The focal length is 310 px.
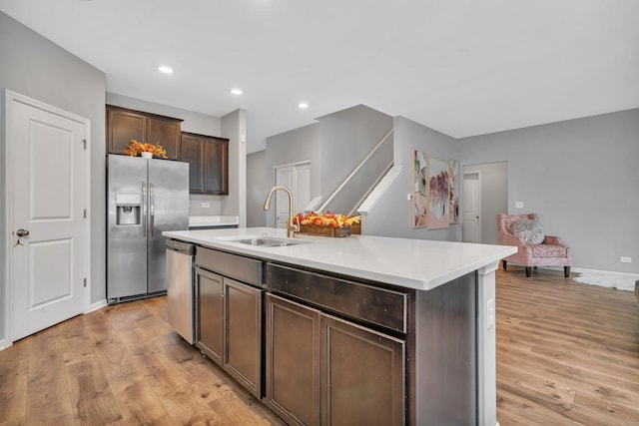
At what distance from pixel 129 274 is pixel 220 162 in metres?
2.16

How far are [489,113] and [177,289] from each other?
510 centimetres

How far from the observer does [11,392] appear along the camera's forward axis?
6.07ft

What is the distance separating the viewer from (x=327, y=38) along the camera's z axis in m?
2.81

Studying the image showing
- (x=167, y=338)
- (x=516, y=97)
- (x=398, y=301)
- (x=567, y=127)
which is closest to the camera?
(x=398, y=301)

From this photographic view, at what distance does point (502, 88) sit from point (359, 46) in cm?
217

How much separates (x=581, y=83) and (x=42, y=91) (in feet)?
19.2

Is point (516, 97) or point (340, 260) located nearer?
point (340, 260)

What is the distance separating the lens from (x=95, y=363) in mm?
2207

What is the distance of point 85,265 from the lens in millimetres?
3297

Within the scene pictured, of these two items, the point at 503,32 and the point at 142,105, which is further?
the point at 142,105

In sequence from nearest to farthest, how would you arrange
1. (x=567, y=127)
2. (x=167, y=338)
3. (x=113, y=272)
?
(x=167, y=338), (x=113, y=272), (x=567, y=127)

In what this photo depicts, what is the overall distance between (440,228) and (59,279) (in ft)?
19.1

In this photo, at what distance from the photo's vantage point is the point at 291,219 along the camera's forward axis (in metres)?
2.40

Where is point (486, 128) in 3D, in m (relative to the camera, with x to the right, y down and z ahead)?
(3.20, -1.62, 5.88)

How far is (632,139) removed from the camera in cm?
479

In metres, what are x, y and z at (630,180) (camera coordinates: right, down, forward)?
(4.87, -0.52, 4.82)

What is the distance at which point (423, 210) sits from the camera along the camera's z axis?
18.4 ft

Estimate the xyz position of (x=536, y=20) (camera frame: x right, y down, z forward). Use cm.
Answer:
(178, -158, 253)

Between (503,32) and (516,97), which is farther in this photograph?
(516,97)

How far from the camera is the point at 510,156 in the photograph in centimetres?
600

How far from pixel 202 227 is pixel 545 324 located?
14.4 ft

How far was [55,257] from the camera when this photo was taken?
9.70 ft
